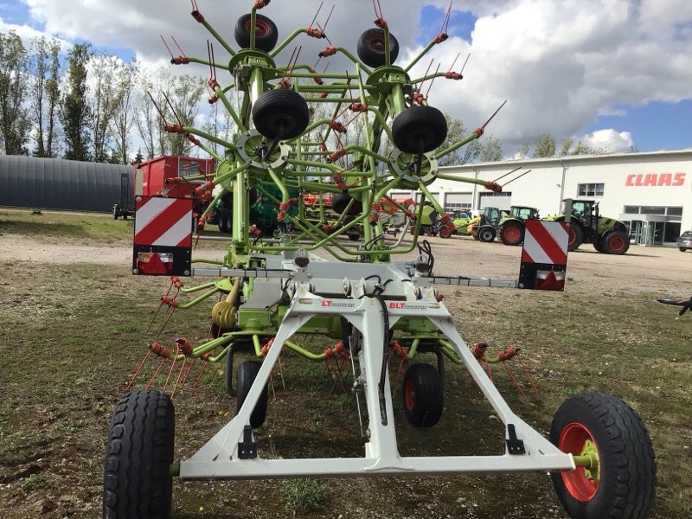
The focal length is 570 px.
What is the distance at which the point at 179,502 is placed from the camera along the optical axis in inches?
113

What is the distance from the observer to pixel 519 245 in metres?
26.2

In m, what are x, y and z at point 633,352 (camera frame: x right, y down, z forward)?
(3.33, 1.08, 6.54)

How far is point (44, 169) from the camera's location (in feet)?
106

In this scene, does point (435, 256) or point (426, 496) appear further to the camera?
point (435, 256)

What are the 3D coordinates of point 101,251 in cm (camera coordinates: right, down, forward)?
(-599, -20, 1386)

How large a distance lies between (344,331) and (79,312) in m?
4.49

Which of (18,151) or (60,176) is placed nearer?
(60,176)

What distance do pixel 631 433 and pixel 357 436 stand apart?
5.98ft

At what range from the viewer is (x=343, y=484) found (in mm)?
3127

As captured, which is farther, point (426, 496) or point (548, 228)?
point (548, 228)

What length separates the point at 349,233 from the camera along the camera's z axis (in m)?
9.48

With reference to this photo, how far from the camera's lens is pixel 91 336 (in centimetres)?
587

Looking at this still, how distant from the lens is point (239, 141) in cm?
437

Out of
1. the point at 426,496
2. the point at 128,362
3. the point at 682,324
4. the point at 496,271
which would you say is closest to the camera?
the point at 426,496

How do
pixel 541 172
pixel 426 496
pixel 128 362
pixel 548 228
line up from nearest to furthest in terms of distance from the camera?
pixel 426 496 → pixel 548 228 → pixel 128 362 → pixel 541 172

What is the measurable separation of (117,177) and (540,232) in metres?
33.9

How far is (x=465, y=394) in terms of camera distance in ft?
15.7

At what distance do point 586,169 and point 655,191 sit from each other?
14.7ft

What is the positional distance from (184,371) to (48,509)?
90.5 inches

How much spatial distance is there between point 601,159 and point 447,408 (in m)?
36.4

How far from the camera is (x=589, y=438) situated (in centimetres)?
271

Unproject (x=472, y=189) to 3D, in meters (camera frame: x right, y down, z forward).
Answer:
(9.18, -5.11, 40.97)
